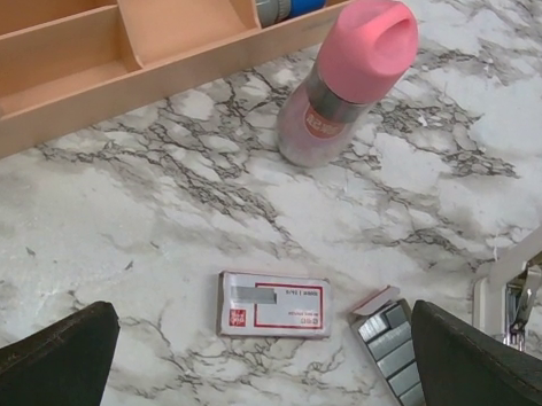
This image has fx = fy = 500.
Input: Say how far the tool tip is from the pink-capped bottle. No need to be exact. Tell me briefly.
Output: Distance from the fingertips to the pink-capped bottle: 14 centimeters.
